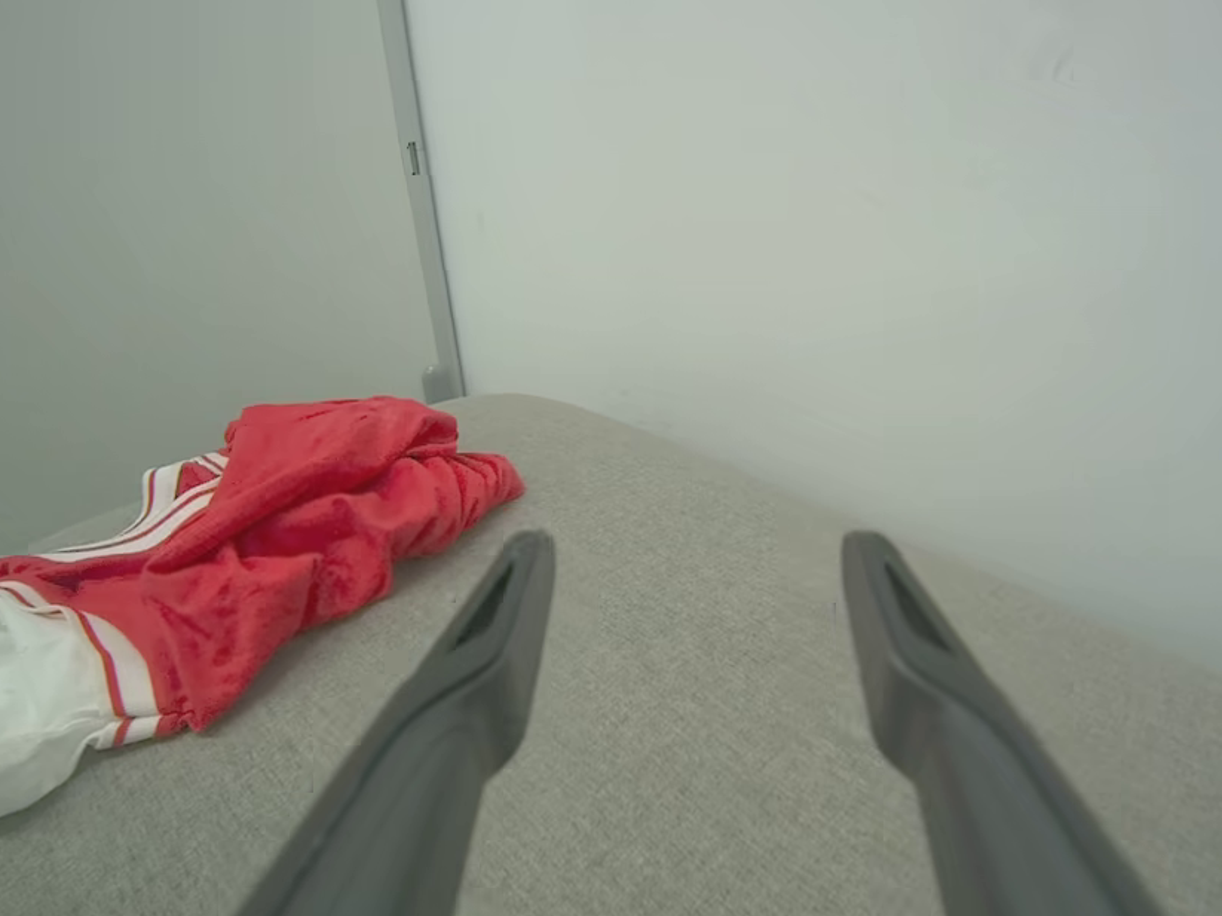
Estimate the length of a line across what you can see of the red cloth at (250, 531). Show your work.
Physical size ~ 19.7 cm
Endpoints: (94, 646), (422, 405)
Size in pixels = sqrt((422 - 94)**2 + (646 - 405)**2) = 407 px
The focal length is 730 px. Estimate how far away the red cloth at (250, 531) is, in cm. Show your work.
Distance = focal length * physical size / size in pixels = 730 * 19.7 / 407 = 35.3 cm
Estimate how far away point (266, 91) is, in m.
0.716
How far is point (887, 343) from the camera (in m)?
0.555
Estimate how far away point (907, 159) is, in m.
0.495
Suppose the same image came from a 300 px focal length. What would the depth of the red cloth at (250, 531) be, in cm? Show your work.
Distance = focal length * physical size / size in pixels = 300 * 19.7 / 407 = 14.5 cm
